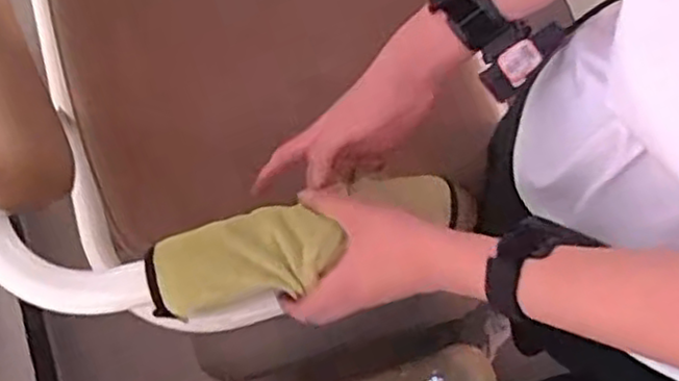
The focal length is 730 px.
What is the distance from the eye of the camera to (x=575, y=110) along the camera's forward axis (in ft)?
1.738

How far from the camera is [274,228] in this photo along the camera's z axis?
1.834ft

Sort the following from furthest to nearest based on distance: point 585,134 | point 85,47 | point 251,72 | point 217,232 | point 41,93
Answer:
point 251,72 → point 85,47 → point 41,93 → point 217,232 → point 585,134

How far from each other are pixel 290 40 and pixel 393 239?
60.1 centimetres

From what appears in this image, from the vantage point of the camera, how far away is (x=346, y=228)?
0.565m

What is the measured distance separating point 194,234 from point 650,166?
12.99 inches

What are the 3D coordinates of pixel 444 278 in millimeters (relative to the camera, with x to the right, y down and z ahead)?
(76, 64, 535)

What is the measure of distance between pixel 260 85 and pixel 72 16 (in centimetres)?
26.7

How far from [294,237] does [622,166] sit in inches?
9.39

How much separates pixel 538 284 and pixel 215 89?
2.208 feet

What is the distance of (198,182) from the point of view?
3.292 ft

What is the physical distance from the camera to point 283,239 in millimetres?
556

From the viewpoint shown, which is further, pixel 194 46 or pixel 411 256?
pixel 194 46

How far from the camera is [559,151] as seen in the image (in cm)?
53.8

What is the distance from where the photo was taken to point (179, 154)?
993 mm

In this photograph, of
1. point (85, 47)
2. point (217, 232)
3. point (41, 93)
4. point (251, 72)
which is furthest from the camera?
point (251, 72)

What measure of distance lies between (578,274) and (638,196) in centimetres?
8.1

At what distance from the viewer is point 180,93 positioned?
1.008 metres

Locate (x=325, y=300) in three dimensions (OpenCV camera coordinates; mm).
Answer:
(-11, 86, 570)

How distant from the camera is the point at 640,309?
1.370 ft

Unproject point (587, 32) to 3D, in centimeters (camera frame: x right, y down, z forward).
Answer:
(18.4, -11.7, 54.3)

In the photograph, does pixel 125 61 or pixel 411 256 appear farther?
pixel 125 61

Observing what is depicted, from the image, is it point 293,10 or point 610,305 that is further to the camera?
point 293,10
